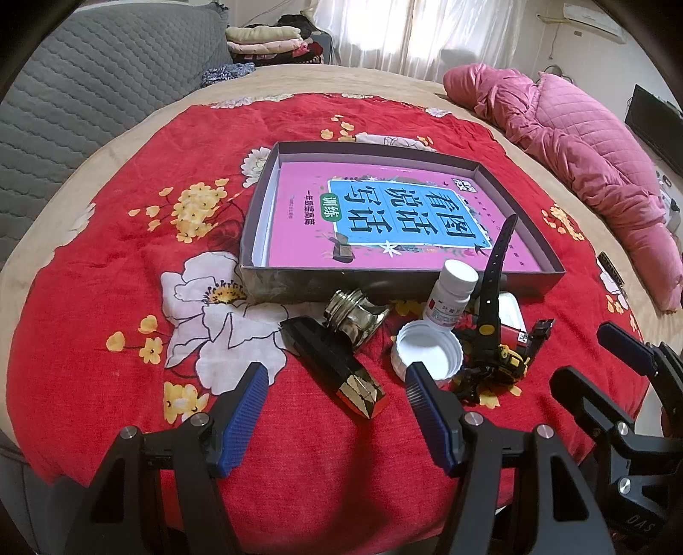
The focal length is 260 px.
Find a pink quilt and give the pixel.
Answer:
(598, 149)

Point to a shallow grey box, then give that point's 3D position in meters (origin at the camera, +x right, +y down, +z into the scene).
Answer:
(550,260), at (0.230, -0.041, 0.213)

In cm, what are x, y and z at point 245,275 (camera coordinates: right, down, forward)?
(-6.1, -1.6, 16.6)

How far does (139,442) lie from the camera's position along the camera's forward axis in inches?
2.26

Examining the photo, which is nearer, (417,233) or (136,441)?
(136,441)

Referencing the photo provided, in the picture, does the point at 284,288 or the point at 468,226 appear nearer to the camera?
the point at 284,288

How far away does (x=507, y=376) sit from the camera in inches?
5.80

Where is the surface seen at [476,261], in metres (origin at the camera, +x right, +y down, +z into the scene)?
(0.133, -0.035, 0.226)

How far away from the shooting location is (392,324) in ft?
0.634

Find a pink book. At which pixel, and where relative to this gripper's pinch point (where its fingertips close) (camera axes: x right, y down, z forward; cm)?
(298,213), offset (-3.8, -11.7, 11.1)

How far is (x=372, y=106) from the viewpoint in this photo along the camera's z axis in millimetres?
483

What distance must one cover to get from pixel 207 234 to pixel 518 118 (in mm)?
955

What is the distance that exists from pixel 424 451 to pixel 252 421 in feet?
0.346

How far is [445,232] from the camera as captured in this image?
24.7 centimetres

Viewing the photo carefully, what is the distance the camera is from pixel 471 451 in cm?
6.0

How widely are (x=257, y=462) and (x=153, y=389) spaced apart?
0.282 feet

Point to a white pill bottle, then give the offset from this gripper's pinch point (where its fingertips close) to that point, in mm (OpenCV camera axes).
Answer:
(452, 293), offset (73, -38, 26)

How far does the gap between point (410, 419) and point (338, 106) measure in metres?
0.594

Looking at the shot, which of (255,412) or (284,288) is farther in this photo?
(284,288)

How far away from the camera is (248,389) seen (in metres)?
0.095

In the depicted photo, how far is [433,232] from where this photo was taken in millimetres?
244

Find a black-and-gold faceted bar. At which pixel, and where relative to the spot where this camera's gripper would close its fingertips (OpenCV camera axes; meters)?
(337, 369), offset (-0.001, 0.007, 0.020)

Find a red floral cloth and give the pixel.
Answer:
[106,299]
